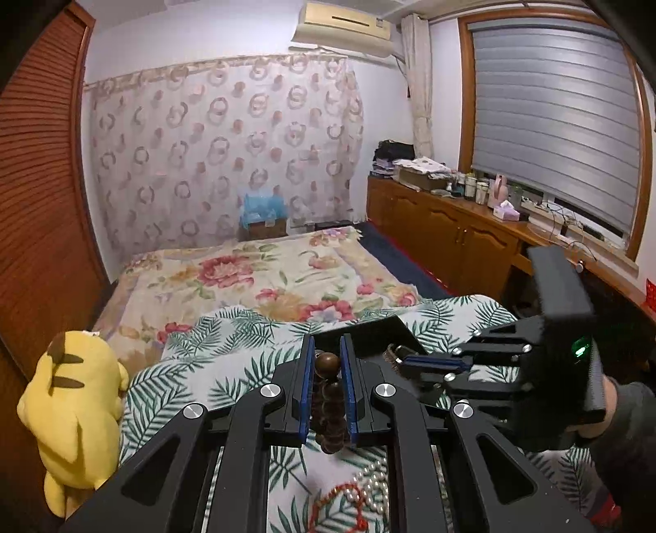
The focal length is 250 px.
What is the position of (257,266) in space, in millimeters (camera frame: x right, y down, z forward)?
(-328, -57, 1144)

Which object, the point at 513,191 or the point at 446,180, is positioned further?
the point at 446,180

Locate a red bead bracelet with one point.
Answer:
[329, 504]

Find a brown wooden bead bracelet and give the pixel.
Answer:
[329,393]

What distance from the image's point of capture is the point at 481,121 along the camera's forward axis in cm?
141.0

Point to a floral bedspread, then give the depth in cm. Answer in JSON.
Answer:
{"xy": [267, 271], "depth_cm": 111.9}

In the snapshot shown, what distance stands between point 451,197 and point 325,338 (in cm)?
166.9

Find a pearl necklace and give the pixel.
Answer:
(372, 488)

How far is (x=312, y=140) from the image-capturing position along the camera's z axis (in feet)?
6.111

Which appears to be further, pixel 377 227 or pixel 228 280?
pixel 377 227

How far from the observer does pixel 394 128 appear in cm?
203.6

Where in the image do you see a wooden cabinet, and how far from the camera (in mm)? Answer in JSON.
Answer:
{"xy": [451, 229], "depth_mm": 1478}

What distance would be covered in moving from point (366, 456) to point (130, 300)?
1.010m

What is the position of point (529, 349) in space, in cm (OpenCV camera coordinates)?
(16.0, 5.6, 14.7)

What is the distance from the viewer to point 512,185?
52.28 inches

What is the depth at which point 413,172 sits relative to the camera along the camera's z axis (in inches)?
64.59

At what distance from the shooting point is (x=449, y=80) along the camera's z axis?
1.444 metres

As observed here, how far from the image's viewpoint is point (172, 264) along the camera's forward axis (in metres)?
1.095

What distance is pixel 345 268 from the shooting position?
44.97 inches

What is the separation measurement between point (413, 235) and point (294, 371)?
74.69 inches

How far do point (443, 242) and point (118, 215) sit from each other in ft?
8.187

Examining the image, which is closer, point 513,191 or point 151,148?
point 513,191

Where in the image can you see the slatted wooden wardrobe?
(37, 206)
